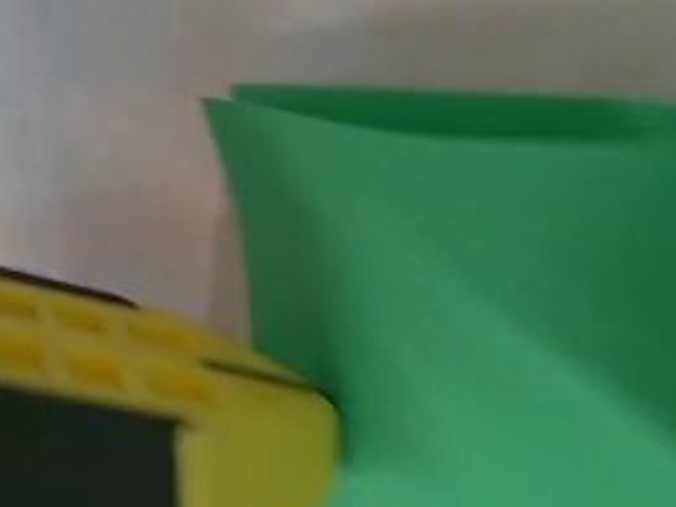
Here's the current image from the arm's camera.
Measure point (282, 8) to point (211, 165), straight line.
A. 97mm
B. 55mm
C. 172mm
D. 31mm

D.

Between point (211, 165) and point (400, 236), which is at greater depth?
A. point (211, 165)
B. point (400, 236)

A.

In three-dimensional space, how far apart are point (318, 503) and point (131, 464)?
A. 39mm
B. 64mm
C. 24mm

A.

